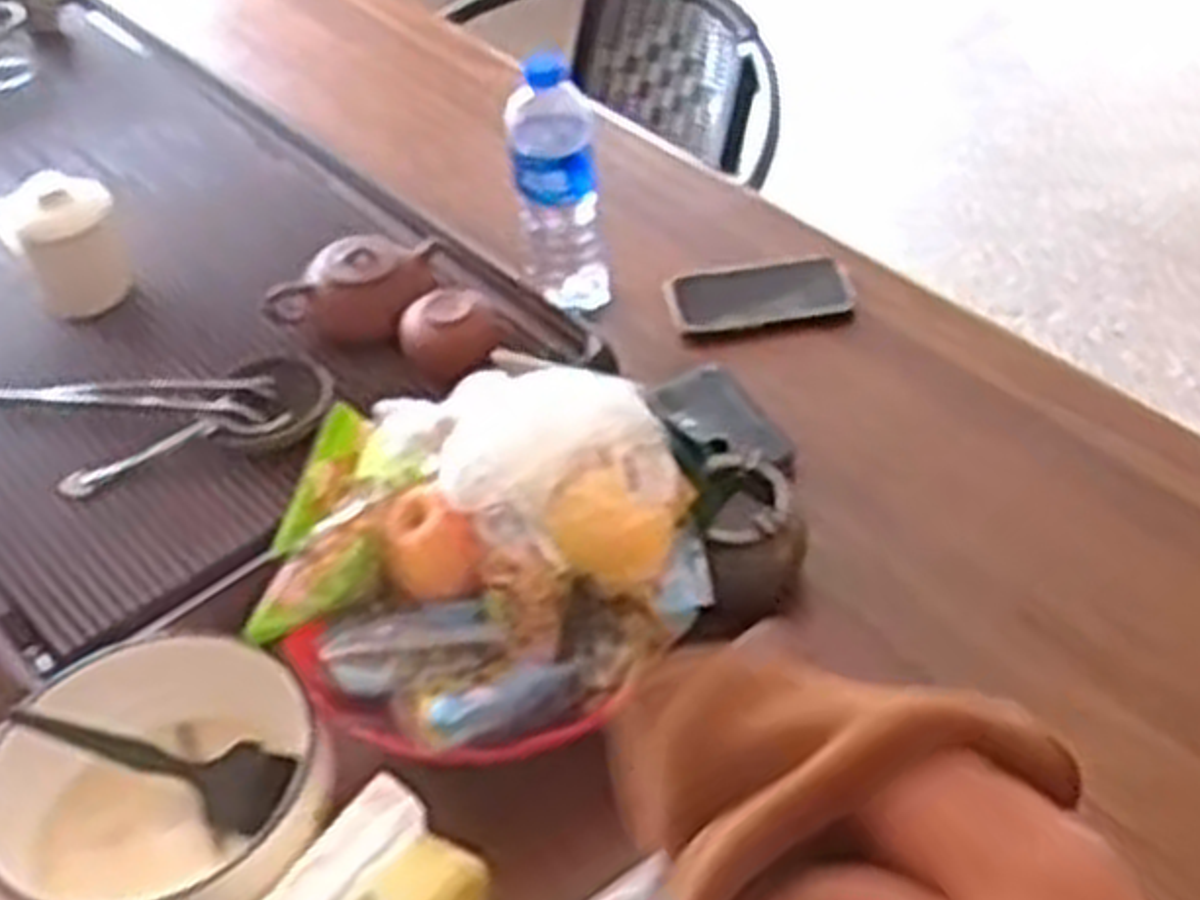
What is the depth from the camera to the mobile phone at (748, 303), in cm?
129.7
